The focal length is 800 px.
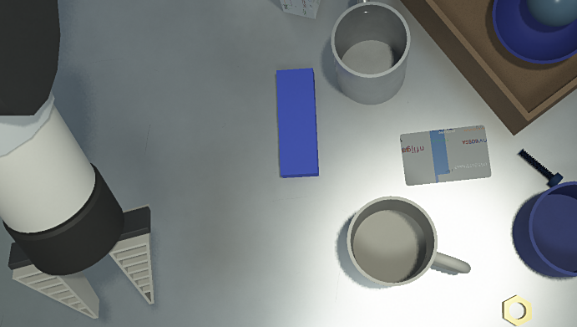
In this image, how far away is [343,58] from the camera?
2.758 feet

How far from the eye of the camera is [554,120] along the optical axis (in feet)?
2.667

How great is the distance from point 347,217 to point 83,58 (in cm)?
33.9

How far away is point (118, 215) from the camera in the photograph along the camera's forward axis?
1.795 feet

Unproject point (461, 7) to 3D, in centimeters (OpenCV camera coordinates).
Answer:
(18.0, -16.2, 83.7)

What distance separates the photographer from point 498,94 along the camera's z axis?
0.763 metres

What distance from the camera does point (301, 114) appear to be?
817 mm

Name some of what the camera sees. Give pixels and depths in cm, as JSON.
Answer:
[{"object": "block", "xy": [297, 123], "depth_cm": 81.6}, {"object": "nut", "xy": [526, 308], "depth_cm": 77.6}, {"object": "bolt", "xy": [542, 169], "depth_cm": 79.7}, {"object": "mug", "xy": [397, 242], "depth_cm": 80.7}]

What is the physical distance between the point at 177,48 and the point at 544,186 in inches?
16.08

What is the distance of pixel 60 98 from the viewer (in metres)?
0.871

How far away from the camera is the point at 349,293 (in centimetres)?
80.9

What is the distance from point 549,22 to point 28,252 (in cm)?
51.8

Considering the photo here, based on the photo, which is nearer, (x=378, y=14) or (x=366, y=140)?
(x=378, y=14)

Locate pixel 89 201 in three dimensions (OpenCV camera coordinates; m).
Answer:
(-0.129, 0.024, 0.516)

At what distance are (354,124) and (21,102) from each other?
0.463m

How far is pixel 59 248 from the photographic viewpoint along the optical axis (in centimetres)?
51.4
